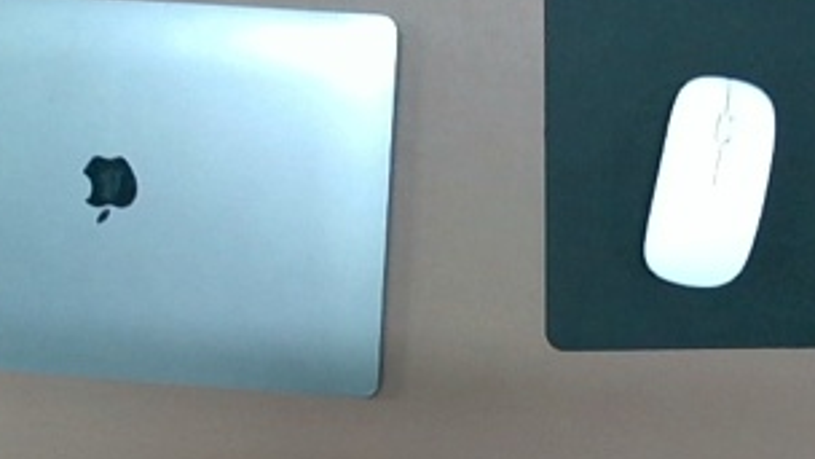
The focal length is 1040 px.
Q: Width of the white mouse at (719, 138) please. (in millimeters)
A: approx. 60 mm
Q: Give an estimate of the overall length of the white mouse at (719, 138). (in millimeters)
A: approx. 114 mm
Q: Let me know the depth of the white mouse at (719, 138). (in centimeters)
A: approx. 56.5 cm
